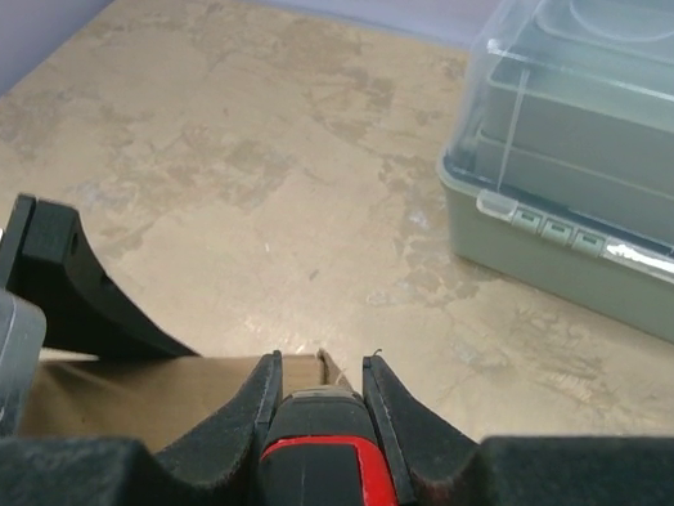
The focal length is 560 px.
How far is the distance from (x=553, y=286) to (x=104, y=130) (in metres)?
0.489

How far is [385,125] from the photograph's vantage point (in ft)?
1.894

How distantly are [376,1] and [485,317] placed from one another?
42.8 centimetres

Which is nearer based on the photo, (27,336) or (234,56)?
(27,336)

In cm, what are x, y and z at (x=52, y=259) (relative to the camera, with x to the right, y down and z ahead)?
(-8.6, 0.2, 16.7)

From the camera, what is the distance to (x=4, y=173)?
1.943 feet

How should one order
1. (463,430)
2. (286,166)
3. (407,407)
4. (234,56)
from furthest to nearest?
1. (234,56)
2. (286,166)
3. (463,430)
4. (407,407)

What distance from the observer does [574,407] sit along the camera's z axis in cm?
40.1

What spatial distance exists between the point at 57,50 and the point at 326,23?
0.348 meters

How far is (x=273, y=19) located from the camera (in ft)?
2.305

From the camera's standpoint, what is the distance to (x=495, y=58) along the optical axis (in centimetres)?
31.4

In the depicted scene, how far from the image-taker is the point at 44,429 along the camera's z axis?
0.724ft

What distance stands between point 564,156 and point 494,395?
0.182 metres

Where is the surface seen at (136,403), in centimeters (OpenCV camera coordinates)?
(-8.4, 6.3, 23.3)

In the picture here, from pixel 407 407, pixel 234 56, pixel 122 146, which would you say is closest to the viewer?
pixel 407 407

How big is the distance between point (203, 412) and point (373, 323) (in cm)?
23.7

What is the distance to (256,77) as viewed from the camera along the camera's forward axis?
2.097ft

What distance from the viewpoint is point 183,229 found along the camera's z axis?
52.6 centimetres

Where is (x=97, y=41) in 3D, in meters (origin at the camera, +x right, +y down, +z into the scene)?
(-0.309, -0.272, 0.713)

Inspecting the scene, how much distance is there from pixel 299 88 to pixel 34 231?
0.490 m

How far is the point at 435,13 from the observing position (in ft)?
2.128

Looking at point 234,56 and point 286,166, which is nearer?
point 286,166

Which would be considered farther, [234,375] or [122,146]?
[122,146]
